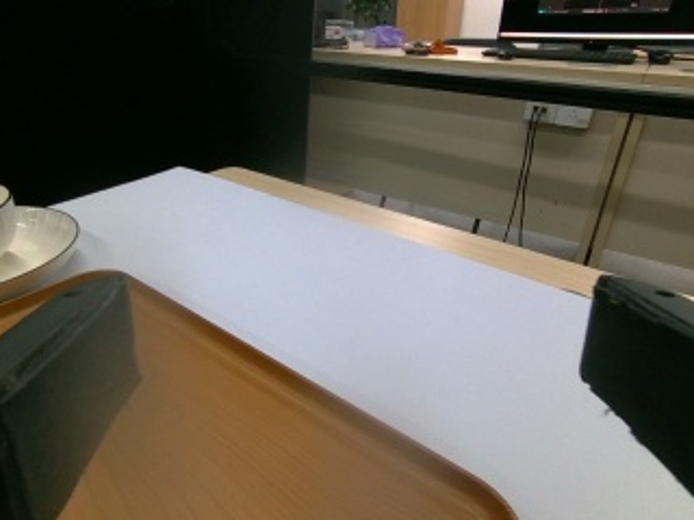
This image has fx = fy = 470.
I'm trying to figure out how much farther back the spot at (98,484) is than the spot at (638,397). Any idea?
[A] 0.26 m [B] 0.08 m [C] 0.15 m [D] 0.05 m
C

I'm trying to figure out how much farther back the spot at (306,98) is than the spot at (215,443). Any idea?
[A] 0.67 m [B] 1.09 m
B

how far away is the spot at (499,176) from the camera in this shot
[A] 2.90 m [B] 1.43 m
B

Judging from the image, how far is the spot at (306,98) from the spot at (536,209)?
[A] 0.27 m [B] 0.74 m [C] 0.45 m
B

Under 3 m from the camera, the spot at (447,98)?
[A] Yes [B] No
A

